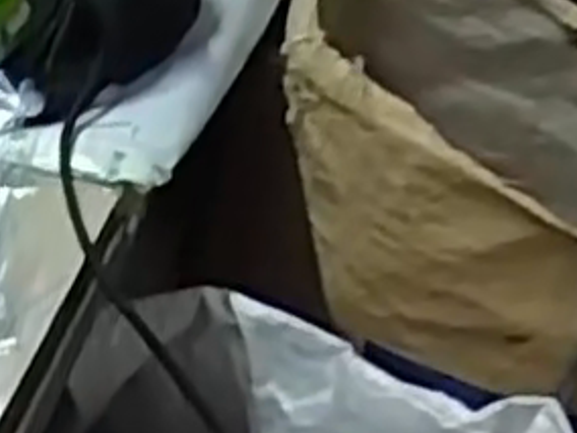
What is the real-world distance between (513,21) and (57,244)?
62.2cm

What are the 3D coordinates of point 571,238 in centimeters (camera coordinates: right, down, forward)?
(17.8, 1.3, 87.5)

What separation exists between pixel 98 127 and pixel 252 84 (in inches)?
12.14

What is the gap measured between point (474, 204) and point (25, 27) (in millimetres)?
316

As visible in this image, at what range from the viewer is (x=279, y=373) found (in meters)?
0.768

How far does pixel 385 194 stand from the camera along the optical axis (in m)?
0.910

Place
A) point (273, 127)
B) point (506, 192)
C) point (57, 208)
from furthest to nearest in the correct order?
point (273, 127) → point (506, 192) → point (57, 208)

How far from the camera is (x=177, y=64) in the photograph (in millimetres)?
806

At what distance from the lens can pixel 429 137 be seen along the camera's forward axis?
88.7cm

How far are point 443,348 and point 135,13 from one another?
1.078ft

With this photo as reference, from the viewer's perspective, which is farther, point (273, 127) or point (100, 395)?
point (273, 127)

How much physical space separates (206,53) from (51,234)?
228 mm

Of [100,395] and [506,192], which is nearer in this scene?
[100,395]

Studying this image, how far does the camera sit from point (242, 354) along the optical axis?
78.5cm

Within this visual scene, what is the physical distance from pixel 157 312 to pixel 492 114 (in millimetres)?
496

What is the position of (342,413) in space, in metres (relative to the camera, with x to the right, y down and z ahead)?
(0.027, 0.101, 0.714)

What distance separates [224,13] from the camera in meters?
0.852

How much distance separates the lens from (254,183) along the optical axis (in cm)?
105.5

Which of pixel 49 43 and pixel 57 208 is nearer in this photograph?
pixel 57 208

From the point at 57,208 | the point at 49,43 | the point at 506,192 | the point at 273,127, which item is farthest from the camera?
the point at 273,127

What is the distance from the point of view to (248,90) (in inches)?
39.08

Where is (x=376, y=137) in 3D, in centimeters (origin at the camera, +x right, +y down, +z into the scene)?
(5.9, -5.3, 90.6)

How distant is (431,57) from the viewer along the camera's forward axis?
46.31 inches
